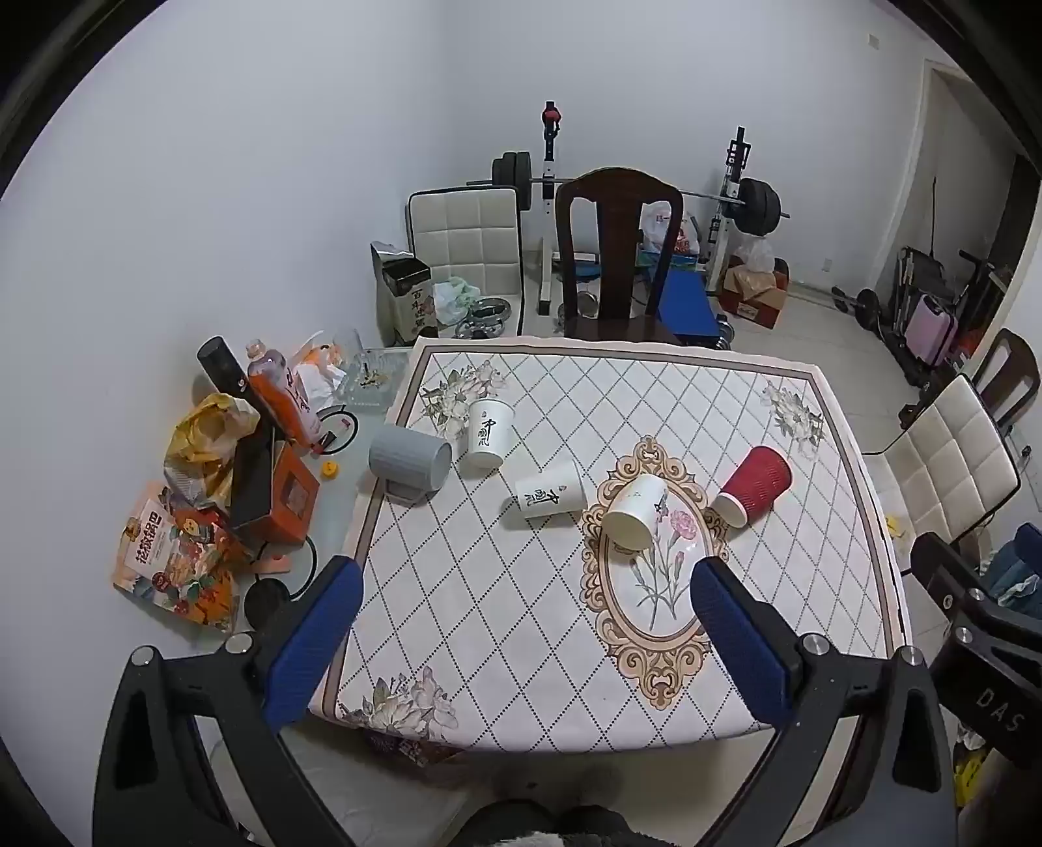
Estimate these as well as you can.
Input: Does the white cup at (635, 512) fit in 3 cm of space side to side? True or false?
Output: false
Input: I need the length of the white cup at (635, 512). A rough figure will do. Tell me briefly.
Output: 11 cm, roughly.
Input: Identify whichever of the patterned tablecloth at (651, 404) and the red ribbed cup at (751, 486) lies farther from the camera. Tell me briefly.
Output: My answer is the patterned tablecloth.
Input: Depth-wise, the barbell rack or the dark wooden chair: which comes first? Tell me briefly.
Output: The dark wooden chair, I think.
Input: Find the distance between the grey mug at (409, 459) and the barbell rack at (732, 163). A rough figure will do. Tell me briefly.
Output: I get 220 cm.
